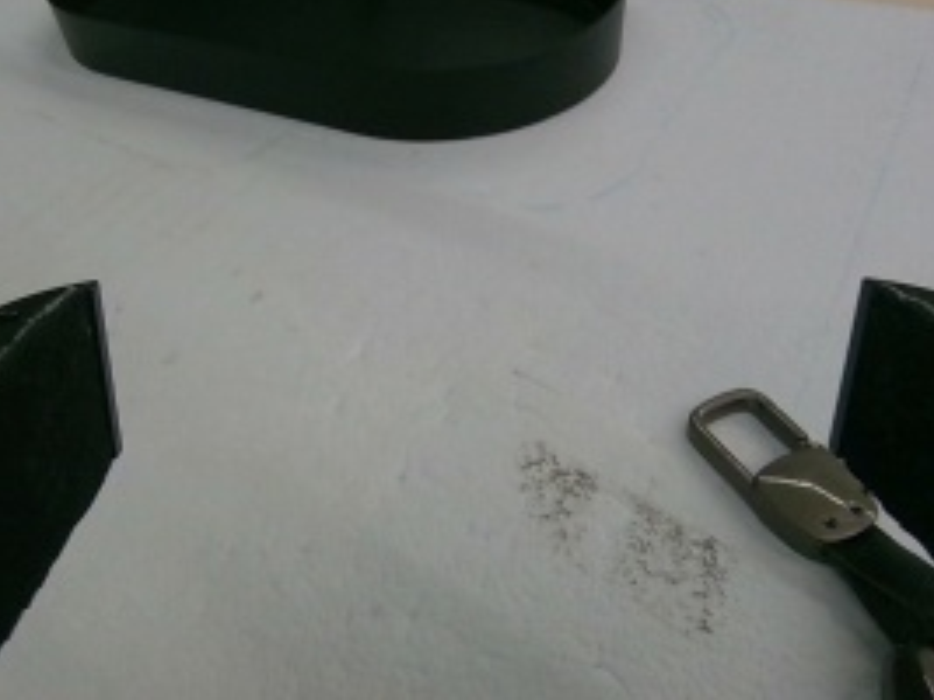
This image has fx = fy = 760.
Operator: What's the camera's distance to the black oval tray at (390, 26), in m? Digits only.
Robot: 0.365
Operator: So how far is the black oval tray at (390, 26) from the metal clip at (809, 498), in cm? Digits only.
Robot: 27.9
